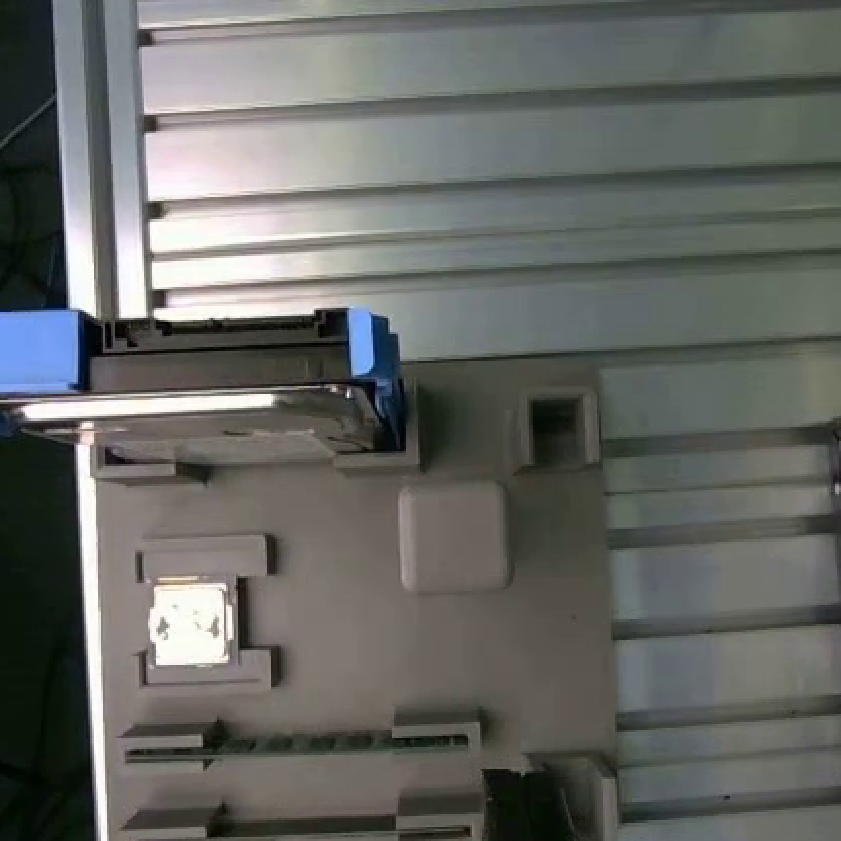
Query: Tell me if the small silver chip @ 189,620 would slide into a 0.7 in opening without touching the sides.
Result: No
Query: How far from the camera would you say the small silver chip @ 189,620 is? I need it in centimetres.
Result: About 32.9 cm from the camera.
